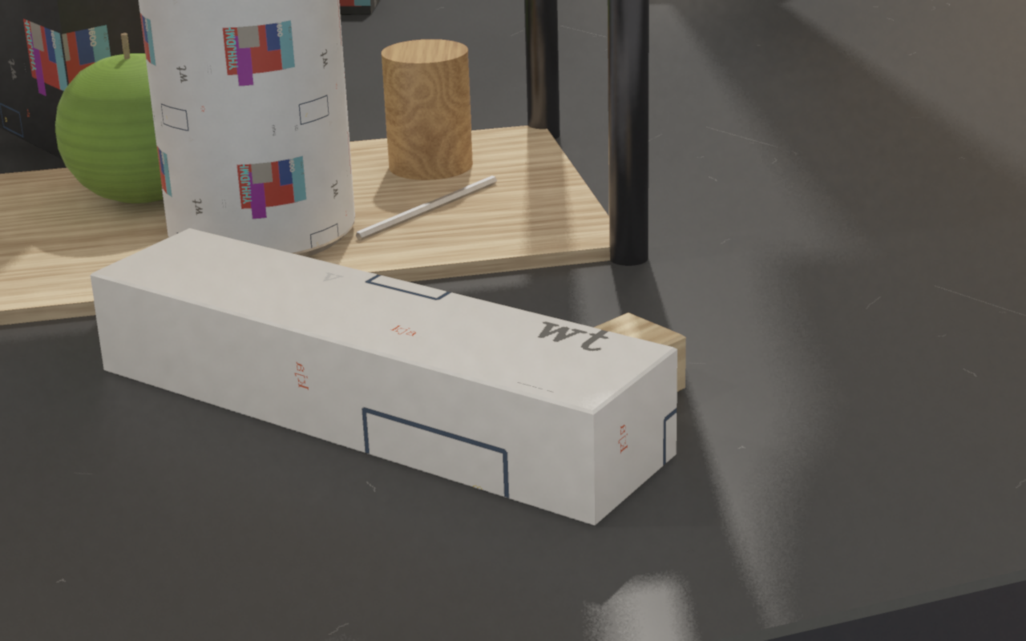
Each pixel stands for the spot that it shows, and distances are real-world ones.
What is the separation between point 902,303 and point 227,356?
242 millimetres

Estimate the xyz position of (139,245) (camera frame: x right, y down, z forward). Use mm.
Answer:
(-147, -30, 665)

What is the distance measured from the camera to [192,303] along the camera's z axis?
53.6 centimetres

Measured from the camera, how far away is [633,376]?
1.568 ft

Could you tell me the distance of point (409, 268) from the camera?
0.636m

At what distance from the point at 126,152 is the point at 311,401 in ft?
0.659

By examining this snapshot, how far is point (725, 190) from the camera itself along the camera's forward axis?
717 mm

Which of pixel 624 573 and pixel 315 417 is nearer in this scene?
pixel 624 573

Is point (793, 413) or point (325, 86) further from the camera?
point (325, 86)

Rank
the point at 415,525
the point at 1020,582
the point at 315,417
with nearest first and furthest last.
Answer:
the point at 1020,582
the point at 415,525
the point at 315,417

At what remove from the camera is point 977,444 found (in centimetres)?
51.1

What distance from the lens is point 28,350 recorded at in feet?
1.944

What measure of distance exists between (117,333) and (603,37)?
45.4cm

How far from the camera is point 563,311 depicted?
0.609 m

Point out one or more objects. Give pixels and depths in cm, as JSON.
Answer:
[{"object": "cylinder", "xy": [427, 109], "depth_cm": 71.0}]

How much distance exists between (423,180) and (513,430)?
264 mm

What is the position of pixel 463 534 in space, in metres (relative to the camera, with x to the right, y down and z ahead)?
(-0.014, 0.060, 0.473)

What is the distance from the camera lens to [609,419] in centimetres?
46.8
